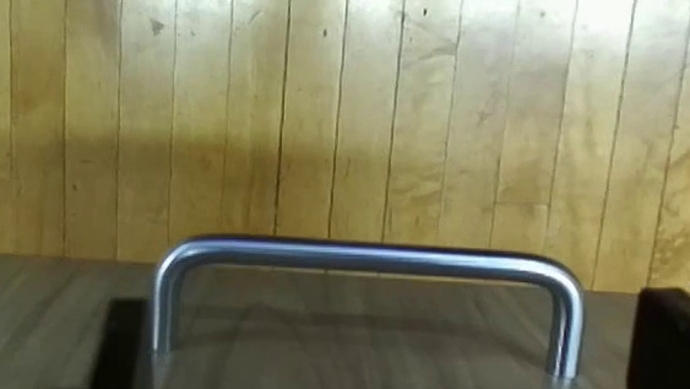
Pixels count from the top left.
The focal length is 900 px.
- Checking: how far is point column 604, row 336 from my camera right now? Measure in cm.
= 26
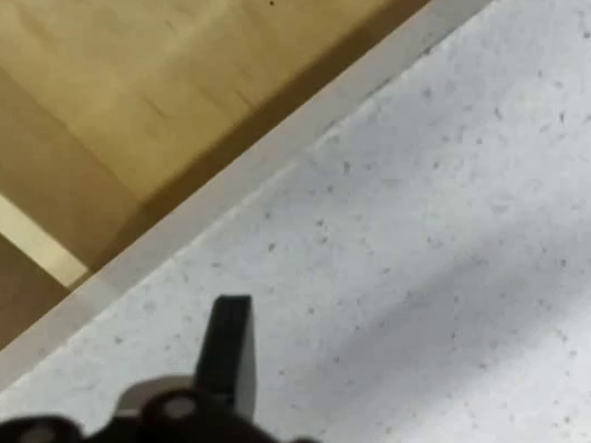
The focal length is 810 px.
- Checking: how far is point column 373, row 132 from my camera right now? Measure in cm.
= 23
